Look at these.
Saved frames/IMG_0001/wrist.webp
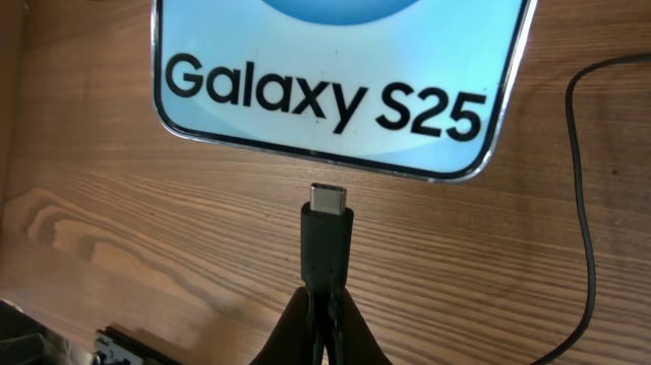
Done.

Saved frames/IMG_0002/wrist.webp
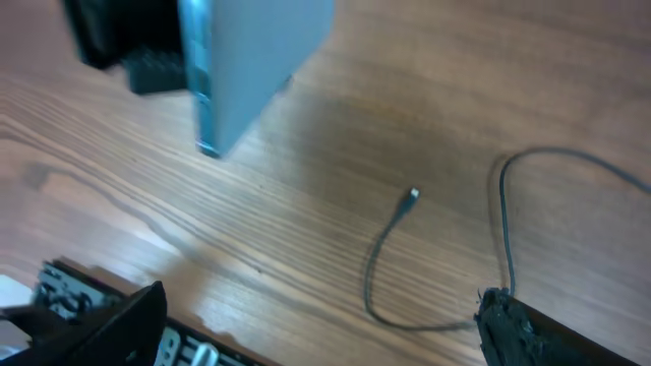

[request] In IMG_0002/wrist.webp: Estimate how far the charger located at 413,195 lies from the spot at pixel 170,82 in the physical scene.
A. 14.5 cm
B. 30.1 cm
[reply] B.
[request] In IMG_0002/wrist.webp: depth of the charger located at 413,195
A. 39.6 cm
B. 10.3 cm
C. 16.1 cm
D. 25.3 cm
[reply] A.
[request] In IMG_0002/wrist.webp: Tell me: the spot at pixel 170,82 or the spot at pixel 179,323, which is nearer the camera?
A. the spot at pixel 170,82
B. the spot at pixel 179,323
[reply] A.
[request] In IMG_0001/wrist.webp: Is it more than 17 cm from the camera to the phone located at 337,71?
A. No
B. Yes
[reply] A.
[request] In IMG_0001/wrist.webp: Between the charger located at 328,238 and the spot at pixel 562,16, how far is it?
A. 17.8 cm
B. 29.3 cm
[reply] B.
